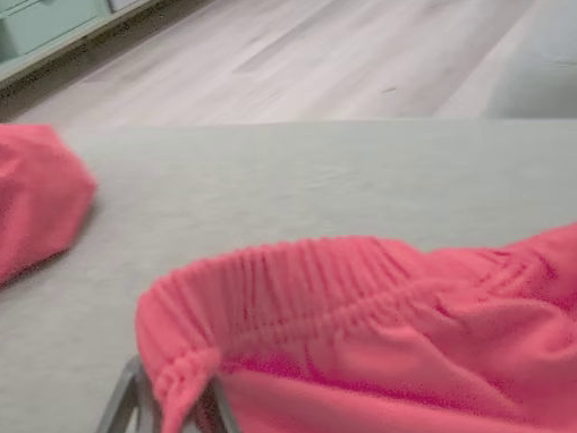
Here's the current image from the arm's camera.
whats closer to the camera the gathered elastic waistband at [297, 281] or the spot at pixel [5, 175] gathered elastic waistband at [297, 281]
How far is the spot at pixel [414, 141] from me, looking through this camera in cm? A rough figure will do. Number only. 33
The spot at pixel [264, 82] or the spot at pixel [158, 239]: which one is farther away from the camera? spot at pixel [264, 82]
